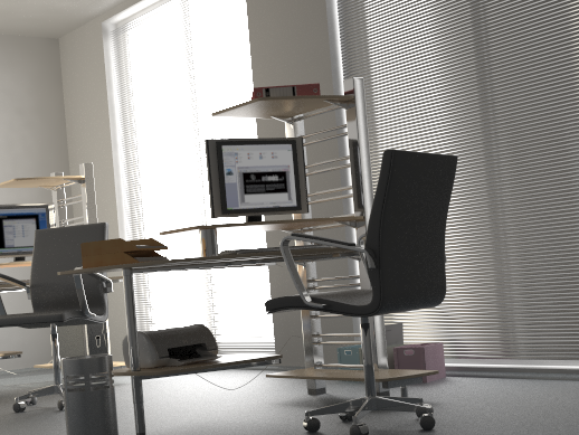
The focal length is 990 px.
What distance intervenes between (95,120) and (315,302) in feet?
17.4

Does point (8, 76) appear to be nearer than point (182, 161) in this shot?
No

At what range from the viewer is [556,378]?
16.4 feet

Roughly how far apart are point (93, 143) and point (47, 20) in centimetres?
110

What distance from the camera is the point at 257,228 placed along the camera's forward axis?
485 cm

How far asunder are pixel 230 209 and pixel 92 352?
239 cm

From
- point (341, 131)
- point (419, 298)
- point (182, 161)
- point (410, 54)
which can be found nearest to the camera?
point (419, 298)

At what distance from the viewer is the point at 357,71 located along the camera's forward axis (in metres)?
6.20

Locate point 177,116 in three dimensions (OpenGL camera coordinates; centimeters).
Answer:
(-90, 80, -796)

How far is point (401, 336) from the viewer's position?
18.6ft

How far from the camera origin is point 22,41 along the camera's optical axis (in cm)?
887

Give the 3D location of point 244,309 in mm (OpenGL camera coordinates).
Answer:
(-329, -665, -7153)

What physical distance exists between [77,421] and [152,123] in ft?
14.6

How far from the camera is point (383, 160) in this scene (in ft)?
11.8

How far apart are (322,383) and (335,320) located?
3.74 feet

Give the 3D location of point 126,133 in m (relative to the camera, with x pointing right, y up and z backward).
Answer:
(-1.39, 0.72, -8.49)

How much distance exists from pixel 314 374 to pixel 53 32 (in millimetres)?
5208

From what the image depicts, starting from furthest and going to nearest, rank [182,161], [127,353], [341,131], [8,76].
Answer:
[8,76]
[182,161]
[341,131]
[127,353]

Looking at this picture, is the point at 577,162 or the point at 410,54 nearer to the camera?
the point at 577,162

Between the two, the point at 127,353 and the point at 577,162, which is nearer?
the point at 127,353

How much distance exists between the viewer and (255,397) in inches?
206

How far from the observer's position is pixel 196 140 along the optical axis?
772 centimetres

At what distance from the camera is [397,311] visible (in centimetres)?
376
